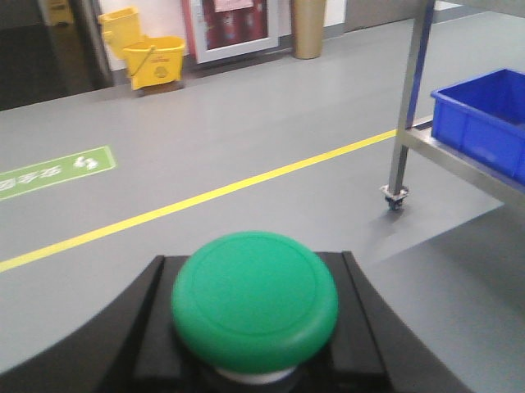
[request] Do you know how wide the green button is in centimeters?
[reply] I'd put it at 3.8cm.
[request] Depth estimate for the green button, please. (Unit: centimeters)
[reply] It's roughly 9.2cm from the lens.
